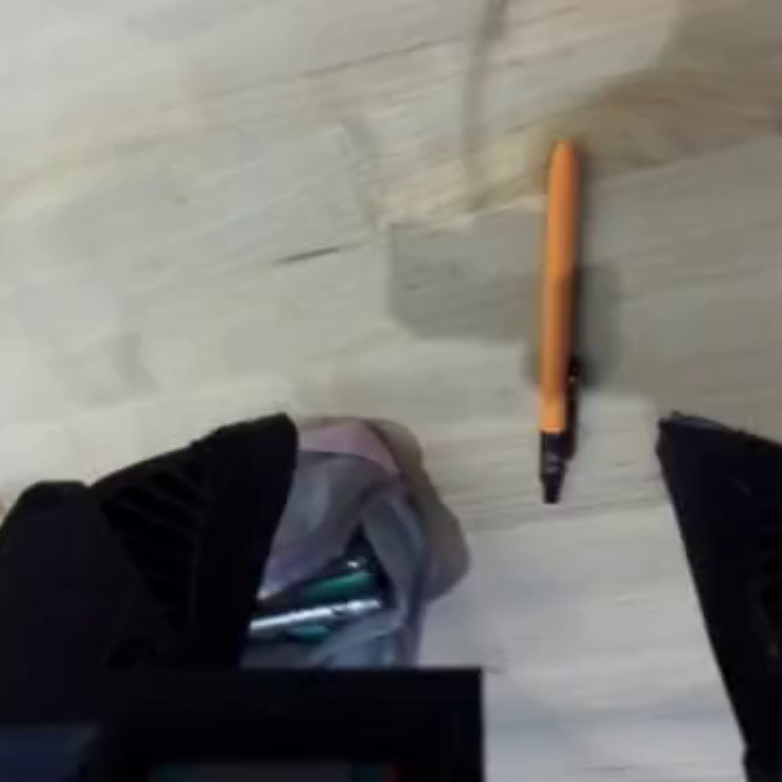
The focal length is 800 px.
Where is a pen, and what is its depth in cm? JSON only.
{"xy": [559, 257], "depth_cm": 29.6}
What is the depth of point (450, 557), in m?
0.363
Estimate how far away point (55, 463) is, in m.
0.390
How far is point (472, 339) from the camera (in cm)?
32.4
